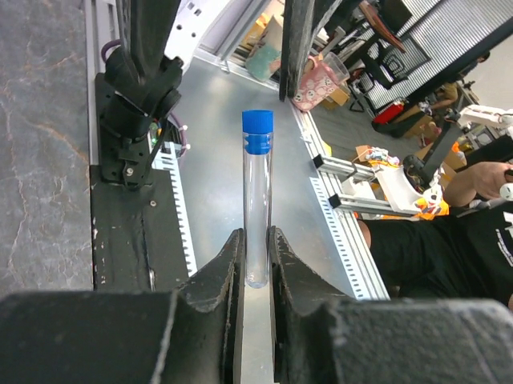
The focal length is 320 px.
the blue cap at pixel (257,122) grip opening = 1.2 centimeters.
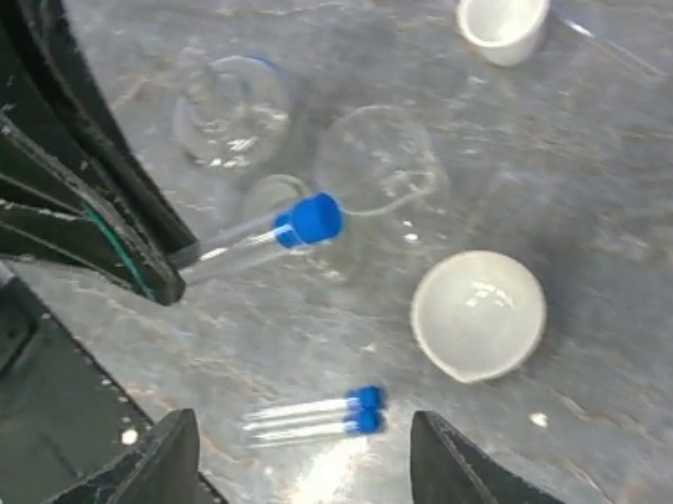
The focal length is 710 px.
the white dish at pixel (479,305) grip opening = 6.5 centimeters.
